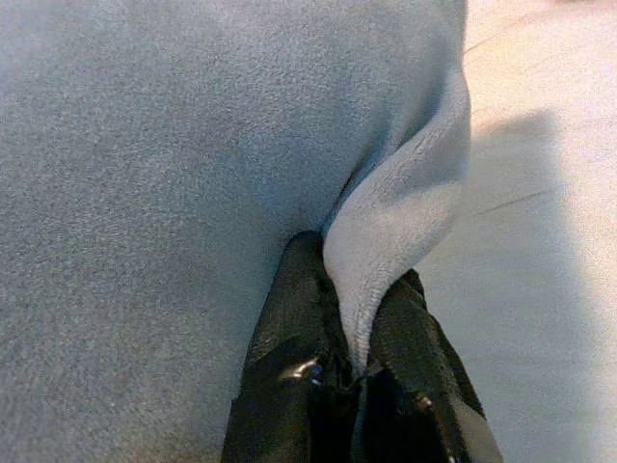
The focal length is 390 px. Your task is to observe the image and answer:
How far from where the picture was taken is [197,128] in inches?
3.06

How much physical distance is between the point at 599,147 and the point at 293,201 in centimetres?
26.4

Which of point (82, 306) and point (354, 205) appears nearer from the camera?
point (82, 306)

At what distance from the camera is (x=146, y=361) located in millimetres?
65

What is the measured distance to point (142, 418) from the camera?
0.062 metres

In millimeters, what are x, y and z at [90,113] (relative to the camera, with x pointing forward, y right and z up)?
(72, -41, 21)

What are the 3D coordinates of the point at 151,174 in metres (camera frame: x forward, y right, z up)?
(0.072, -0.029, 0.010)

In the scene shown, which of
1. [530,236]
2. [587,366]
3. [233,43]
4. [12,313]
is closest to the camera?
[12,313]

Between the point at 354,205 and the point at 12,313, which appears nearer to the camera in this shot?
the point at 12,313

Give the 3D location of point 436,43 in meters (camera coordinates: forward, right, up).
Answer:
(0.103, 0.034, 0.049)

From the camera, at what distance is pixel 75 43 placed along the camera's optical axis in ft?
0.254

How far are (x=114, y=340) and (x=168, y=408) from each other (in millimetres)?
14

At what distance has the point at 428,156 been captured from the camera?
9.3 cm

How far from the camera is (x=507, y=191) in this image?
27.6cm

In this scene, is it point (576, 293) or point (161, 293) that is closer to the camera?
point (161, 293)

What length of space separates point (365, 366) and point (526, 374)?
16.8 cm

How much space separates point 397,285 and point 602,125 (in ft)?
0.930

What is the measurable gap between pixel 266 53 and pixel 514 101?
0.331 m

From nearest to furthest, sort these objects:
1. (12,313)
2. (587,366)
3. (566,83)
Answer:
(12,313) → (587,366) → (566,83)

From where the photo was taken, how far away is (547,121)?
303 mm

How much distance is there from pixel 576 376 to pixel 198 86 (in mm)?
200

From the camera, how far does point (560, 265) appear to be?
0.713 ft

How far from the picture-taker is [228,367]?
7.2cm
